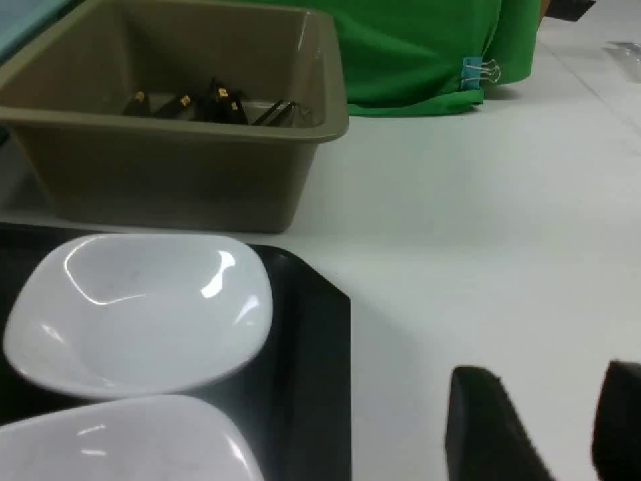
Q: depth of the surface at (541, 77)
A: The depth is 0.670 metres.
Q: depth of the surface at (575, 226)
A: The depth is 0.422 metres.
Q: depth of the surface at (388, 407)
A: The depth is 0.284 metres.
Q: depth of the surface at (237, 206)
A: The depth is 0.377 metres.
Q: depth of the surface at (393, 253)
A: The depth is 0.389 metres.
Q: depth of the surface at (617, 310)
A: The depth is 0.349 metres.
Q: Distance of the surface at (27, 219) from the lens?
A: The depth is 0.388 metres.
